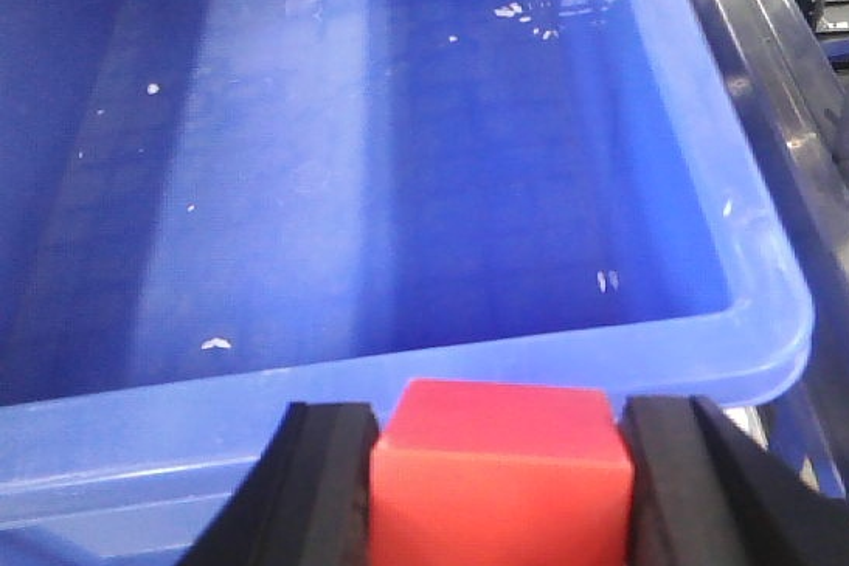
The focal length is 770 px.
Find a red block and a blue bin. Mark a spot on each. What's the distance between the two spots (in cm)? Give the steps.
Red block: pixel (502, 483), depth ≈ 9.6 cm
Blue bin: pixel (339, 149), depth ≈ 46.0 cm
Difference in the image plane ≈ 12.8 cm
Depth difference = 46.0 − 9.6 = 36.4 cm
Straight-line distance = √(difference in the image plane² + depth difference²) = √(12.8² + 36.4²) = 38.6 cm
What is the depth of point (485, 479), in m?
0.096
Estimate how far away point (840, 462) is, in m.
0.359
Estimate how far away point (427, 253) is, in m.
0.405
